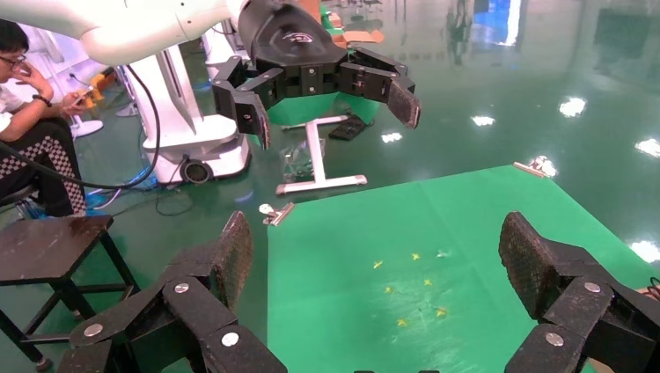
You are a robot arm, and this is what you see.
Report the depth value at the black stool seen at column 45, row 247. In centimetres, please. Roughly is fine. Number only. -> 127
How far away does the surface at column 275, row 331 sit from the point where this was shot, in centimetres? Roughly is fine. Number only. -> 56
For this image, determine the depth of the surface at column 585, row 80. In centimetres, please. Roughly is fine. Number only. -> 291
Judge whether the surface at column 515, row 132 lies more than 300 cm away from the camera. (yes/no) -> No
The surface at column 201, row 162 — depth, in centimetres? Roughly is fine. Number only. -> 247
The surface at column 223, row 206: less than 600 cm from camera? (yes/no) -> Yes
